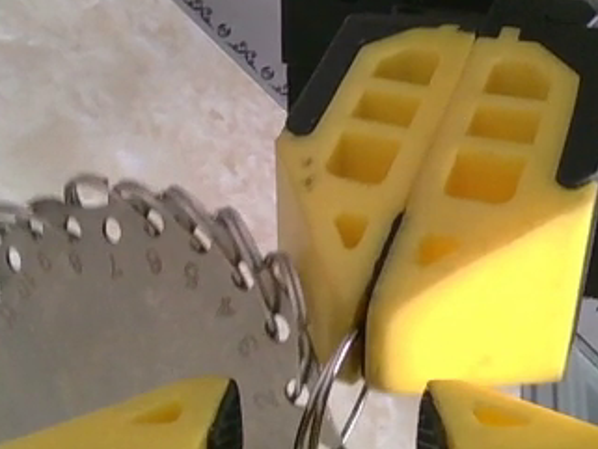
Query: What depth would a depth sensor at the camera report for the point at x=164, y=427?
Options: 7.9 centimetres | 12.1 centimetres
Result: 7.9 centimetres
Query: Looking at this photo, is the point at x=28, y=151 farther from the camera than the point at x=502, y=207?
Options: Yes | No
Result: Yes
Query: Which of the point at x=291, y=140 and the point at x=258, y=164 is at the greater distance from the camera?
Options: the point at x=258, y=164 | the point at x=291, y=140
Result: the point at x=258, y=164
